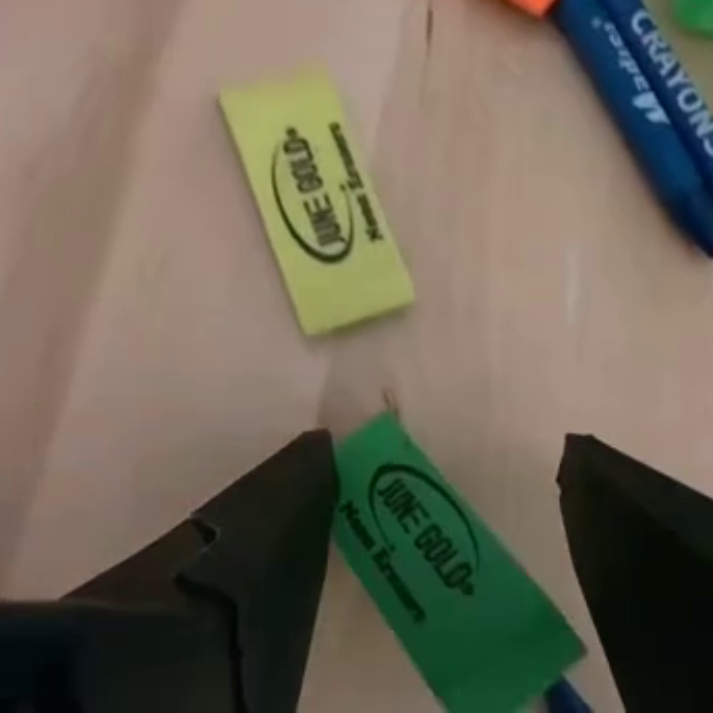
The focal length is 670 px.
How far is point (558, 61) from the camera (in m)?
0.131
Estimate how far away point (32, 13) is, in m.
0.116
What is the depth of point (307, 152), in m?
0.115
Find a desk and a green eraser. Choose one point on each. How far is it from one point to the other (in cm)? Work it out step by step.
Desk: pixel (104, 214), depth ≈ 11.4 cm
Green eraser: pixel (454, 558), depth ≈ 11.0 cm
Offset across the image ≈ 8.3 cm
Depth offset = 11.4 - 11.0 = 0.4 cm
Distance = √(offset across the image² + depth offset²) = √(8.3² + 0.4²) = 8.3 cm
